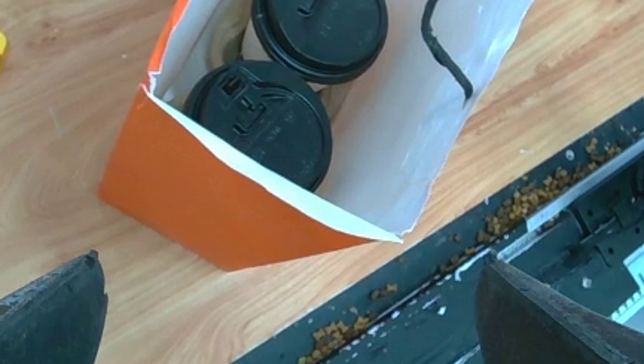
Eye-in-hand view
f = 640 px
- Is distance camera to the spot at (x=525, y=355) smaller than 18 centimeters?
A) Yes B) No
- A
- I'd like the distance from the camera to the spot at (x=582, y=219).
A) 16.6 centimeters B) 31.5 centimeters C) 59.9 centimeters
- C
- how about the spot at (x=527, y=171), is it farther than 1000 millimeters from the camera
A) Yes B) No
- B
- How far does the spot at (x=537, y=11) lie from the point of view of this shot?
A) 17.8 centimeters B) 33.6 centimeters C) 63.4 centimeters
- C
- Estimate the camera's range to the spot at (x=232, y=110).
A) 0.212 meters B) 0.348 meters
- B
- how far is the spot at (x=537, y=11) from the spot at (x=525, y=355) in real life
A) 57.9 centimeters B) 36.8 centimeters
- A
